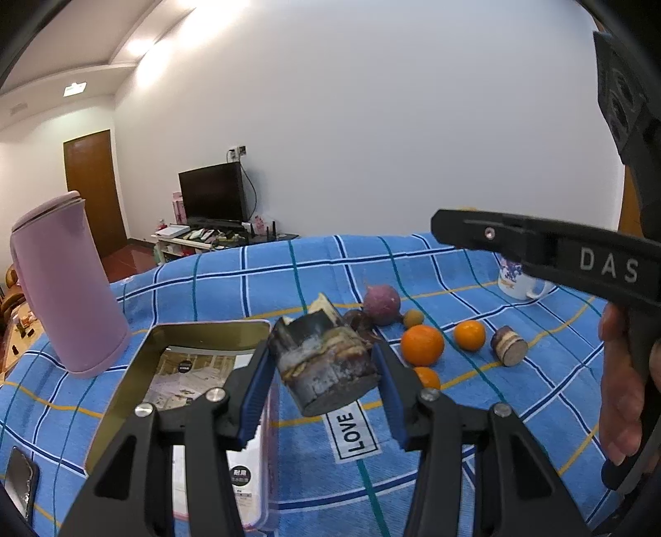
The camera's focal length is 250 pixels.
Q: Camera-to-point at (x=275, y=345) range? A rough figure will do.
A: about 10 centimeters
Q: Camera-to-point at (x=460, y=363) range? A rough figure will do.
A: about 24 centimeters
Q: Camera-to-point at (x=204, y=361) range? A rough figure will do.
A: about 26 centimeters
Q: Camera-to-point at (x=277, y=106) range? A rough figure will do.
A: about 132 centimeters
